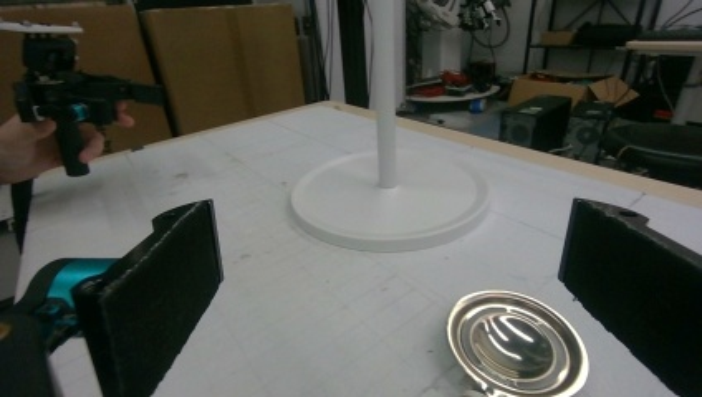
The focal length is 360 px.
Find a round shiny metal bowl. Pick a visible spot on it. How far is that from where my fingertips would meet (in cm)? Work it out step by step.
Where the fingertips would meet: pixel (379, 219), depth ≈ 11.2 cm
Round shiny metal bowl: pixel (517, 348), depth ≈ 20.2 cm
Ahead = object depth − fingertip depth = 20.2 − 11.2 = 9.0 cm
Right of the fingertips ≈ 8.5 cm
Down from the fingertips ≈ 7.9 cm
Straight-line distance = √(ahead² + right² + down²) = √(9.0² + 8.5² + 7.9²) = 14.7 cm
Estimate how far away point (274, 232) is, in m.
0.343
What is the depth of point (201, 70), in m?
1.847
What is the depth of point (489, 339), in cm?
20.9
